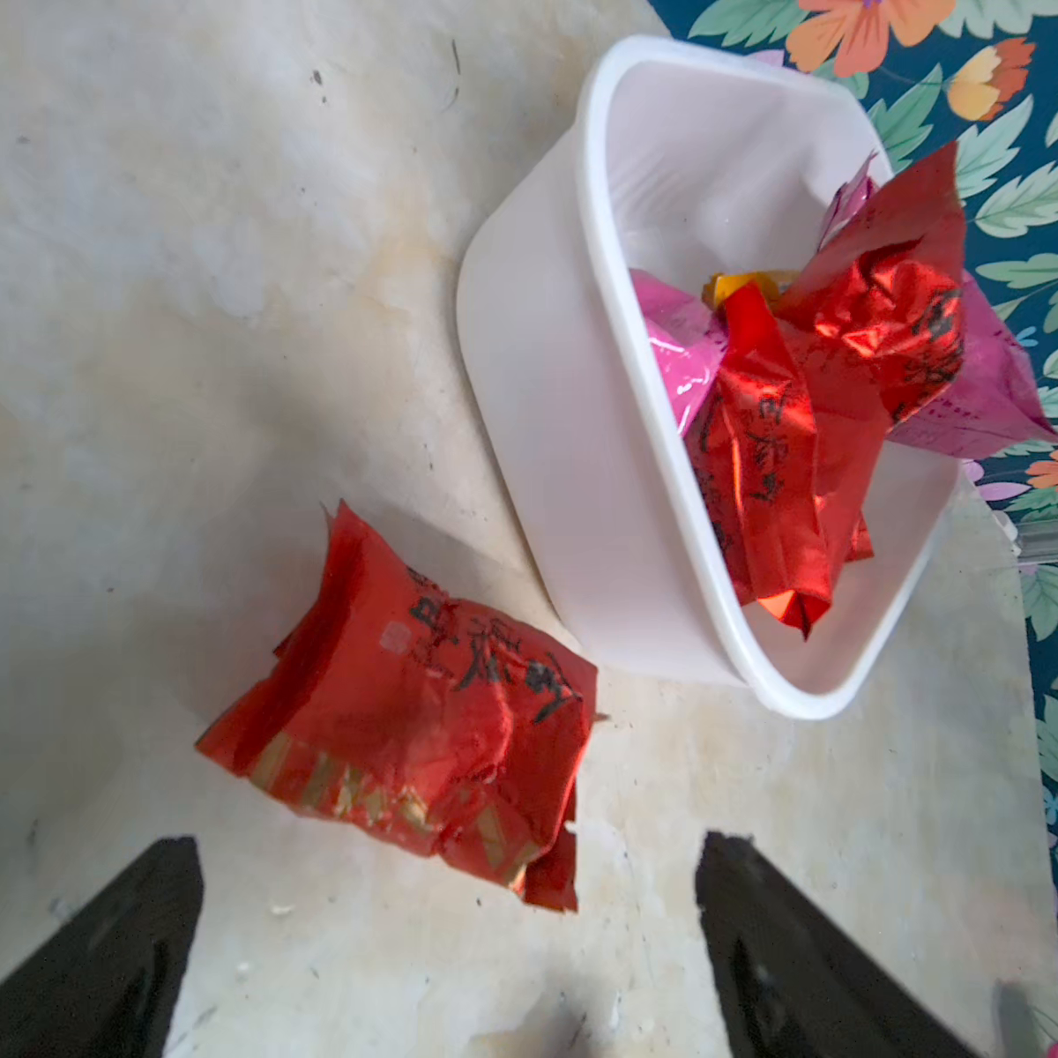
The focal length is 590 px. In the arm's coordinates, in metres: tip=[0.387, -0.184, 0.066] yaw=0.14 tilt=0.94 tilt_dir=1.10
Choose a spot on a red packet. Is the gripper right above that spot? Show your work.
Red packet: at (414, 725)
Spot straight below the gripper: (397, 841)
Gap right in the picture ~ 0.001 m
Gap up in the picture ~ 0.020 m
Picture right, in the arm's axes = (cos(yaw), sin(yaw)) = (cos(0.14), sin(0.14)) = (0.990, 0.140)
Picture up, in the arm's axes = (-sin(yaw), cos(yaw)) = (-0.140, 0.990)
Move = gap right * picture right + gap up * picture up = 0.001 * (0.990, 0.140) + 0.020 * (-0.140, 0.990) = (-0.002, 0.020) m
New position = tip + move = (0.387, -0.184) + (-0.002, 0.020) = (0.385, -0.164) m
Distance to move = sqrt((-0.002)**2 + 0.020**2) = 0.02010 m
Lined up (within 0.02 m)? 0.02010 >= 0.02, so no
